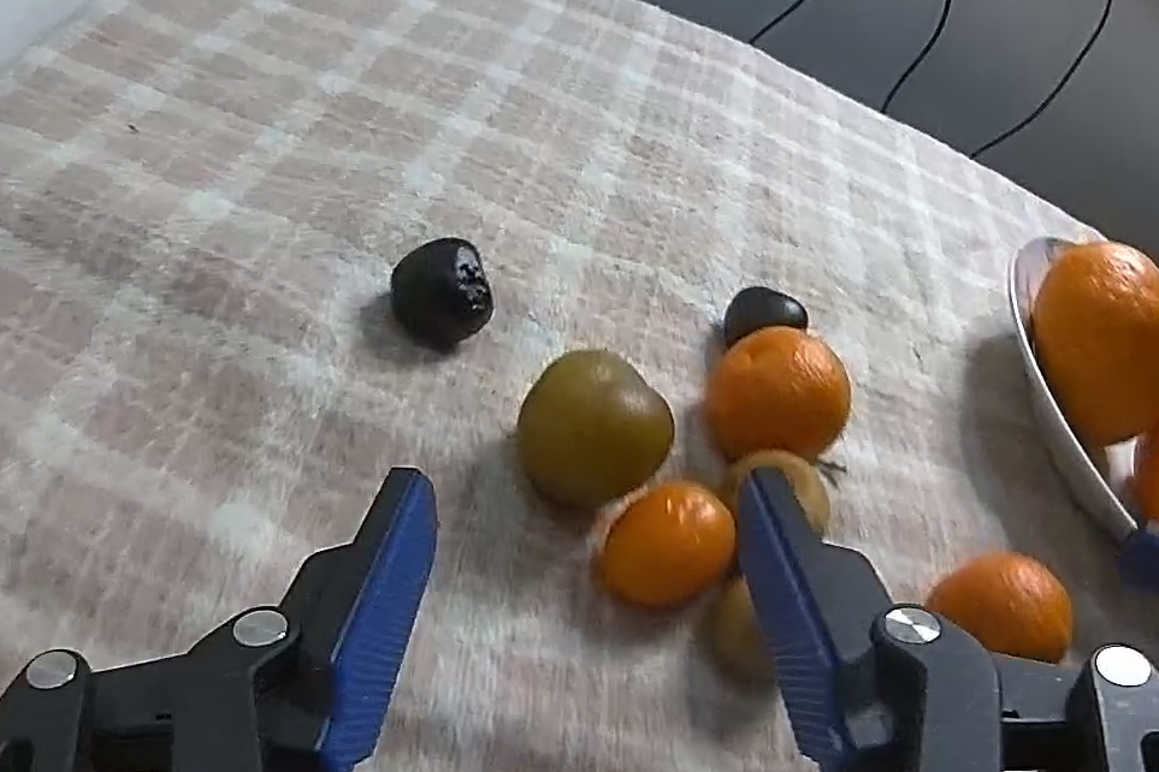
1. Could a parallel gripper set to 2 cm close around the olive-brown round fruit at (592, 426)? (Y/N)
N
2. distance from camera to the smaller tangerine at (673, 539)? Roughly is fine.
14 cm
